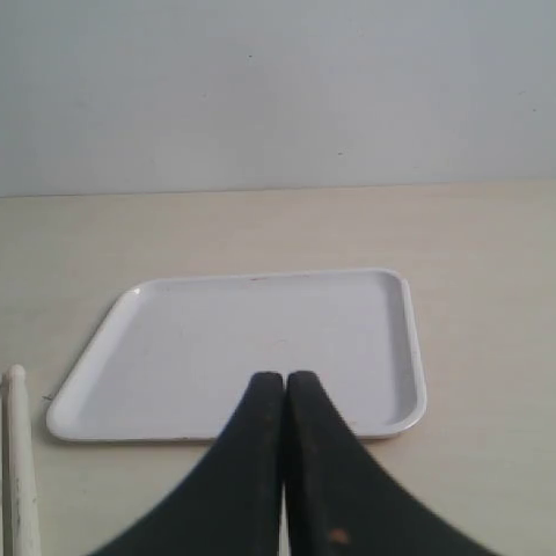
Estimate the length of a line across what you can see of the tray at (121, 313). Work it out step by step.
Physical span ~ 26.3 cm
Edges: (79, 357), (418, 353)
Apparent span = sqrt((418 - 79)**2 + (357 - 353)**2) = 339 px
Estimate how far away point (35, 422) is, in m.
0.413
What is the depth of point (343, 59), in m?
0.627
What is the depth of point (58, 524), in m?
0.336
